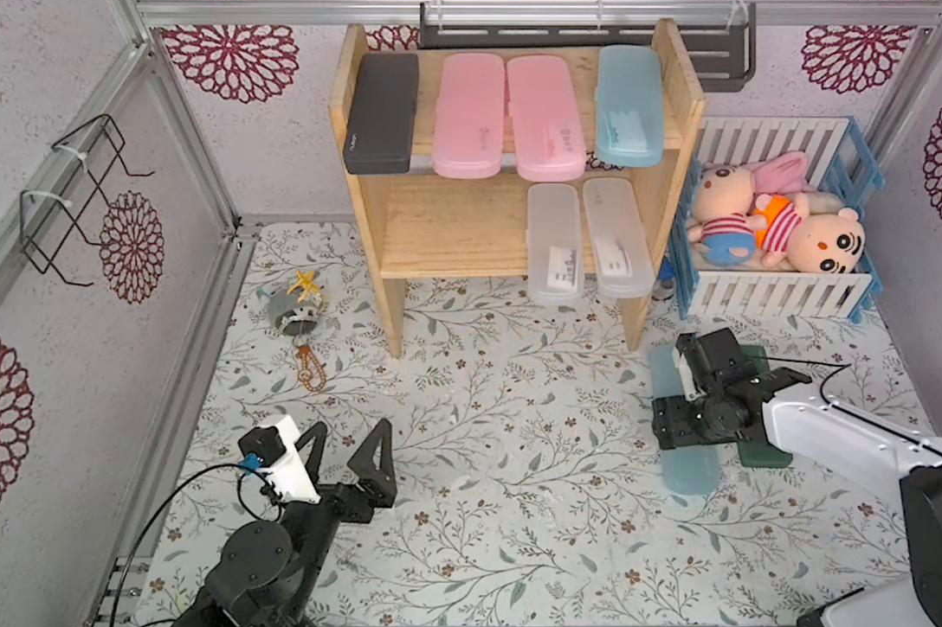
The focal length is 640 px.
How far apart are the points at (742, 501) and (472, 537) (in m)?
0.376
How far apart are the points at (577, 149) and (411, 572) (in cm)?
57.5
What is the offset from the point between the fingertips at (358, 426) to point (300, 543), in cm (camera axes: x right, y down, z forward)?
-2.9, 8.5, -11.4
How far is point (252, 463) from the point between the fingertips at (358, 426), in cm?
14.6
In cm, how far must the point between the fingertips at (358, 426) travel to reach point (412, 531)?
22.4
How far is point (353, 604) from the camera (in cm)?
80.6
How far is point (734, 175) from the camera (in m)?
1.078
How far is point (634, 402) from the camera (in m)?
0.994
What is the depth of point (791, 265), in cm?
106.8
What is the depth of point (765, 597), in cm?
81.5
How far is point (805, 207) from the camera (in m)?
1.059
